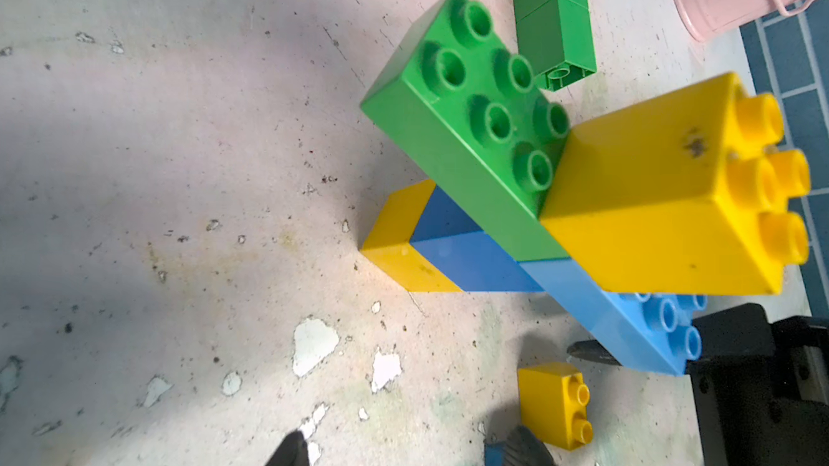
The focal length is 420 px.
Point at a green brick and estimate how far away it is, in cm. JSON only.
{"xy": [456, 101], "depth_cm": 9.2}
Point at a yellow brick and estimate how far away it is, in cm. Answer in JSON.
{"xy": [664, 210], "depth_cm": 8.1}
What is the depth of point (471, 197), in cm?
10.5
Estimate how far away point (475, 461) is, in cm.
20.2
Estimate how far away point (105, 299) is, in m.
0.132
